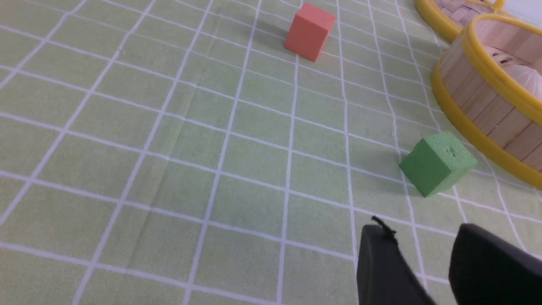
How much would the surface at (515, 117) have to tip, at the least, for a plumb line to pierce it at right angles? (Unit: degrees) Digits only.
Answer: 85
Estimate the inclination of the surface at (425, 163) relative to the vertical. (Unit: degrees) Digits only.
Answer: 1
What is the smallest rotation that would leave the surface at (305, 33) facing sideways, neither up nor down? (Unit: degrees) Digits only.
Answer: 1
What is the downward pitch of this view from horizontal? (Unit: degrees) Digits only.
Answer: 44
